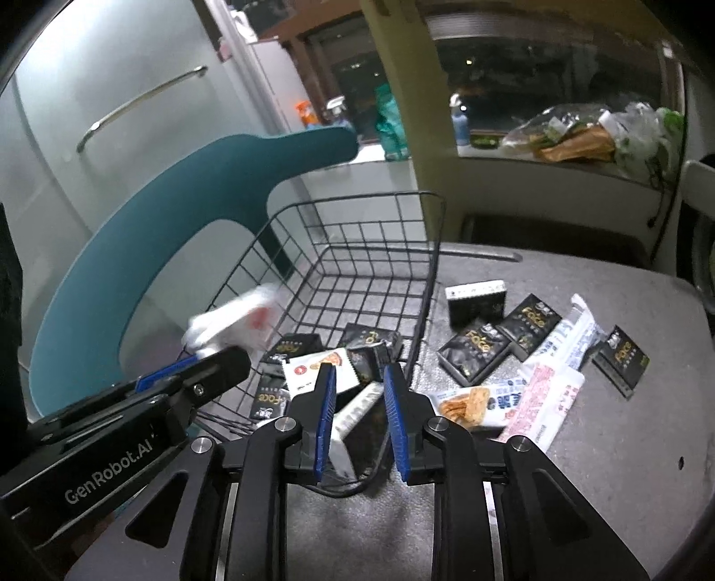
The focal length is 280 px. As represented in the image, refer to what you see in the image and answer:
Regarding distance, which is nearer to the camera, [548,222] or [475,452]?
[475,452]

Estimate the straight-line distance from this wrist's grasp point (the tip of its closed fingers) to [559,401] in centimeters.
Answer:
16.8

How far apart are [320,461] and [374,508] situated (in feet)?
0.62

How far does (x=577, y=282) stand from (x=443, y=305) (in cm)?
18.3

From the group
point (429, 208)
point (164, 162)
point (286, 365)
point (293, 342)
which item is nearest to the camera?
point (286, 365)

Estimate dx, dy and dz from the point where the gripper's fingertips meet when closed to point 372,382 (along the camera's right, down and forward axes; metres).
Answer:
(0.012, 0.031, 0.091)

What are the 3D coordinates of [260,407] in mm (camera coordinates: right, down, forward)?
(-103, 114, 264)

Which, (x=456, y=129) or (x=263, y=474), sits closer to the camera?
(x=263, y=474)

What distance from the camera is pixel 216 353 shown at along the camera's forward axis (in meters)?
0.11

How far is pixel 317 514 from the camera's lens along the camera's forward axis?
0.656ft

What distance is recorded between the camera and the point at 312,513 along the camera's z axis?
7.93 inches

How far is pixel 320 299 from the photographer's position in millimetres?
378

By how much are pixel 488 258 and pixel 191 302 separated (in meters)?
0.79

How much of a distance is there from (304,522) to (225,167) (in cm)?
45.8

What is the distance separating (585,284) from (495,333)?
158mm

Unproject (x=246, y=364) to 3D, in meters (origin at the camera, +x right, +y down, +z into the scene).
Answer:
(-0.054, 0.031, 0.124)

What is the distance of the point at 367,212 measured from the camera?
1023 millimetres

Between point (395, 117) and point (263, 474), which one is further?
point (395, 117)

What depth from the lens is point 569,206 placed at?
629mm

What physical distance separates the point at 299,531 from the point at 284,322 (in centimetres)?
26.5

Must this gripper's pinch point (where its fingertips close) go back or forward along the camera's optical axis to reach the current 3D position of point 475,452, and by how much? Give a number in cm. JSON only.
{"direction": "back", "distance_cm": 6.6}

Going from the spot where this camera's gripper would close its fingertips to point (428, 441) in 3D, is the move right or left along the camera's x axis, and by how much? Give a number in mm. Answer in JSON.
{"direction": "right", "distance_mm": 21}

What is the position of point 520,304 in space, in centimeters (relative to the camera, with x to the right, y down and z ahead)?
(17.2, 0.5, 25.2)

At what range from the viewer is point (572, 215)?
2.103ft

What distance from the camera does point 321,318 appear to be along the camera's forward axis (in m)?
0.35

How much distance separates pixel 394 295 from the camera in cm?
34.1

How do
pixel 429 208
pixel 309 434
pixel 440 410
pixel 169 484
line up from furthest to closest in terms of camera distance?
pixel 429 208 > pixel 440 410 > pixel 309 434 > pixel 169 484
